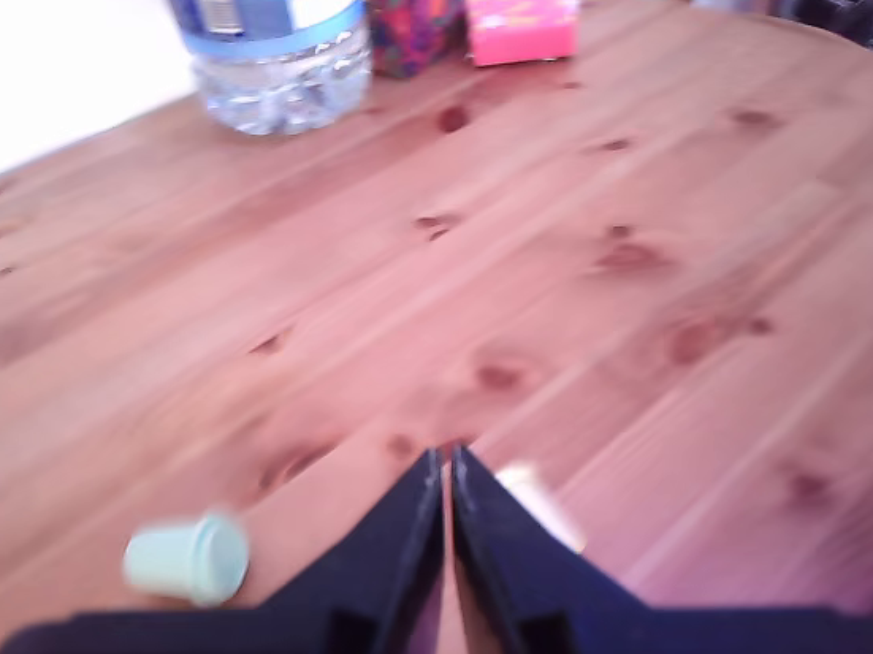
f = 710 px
Sanity check: how long is the green capsule at (x=190, y=561) really? Tell me briefly.
5.2cm, roughly.

need width of the green capsule at (x=190, y=561)
Tell me briefly.
It's about 3.1cm across.

What's the camera depth reading for the green capsule at (x=190, y=561)? Tell me briefly.
Estimated at 29.2cm.

